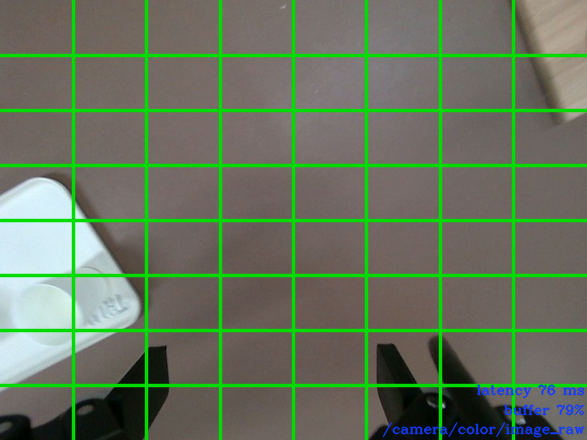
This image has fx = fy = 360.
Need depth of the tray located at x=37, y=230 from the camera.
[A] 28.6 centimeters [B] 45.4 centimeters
B
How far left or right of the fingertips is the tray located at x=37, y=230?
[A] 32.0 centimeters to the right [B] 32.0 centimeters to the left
B
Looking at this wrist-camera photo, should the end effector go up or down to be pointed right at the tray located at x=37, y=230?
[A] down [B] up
B
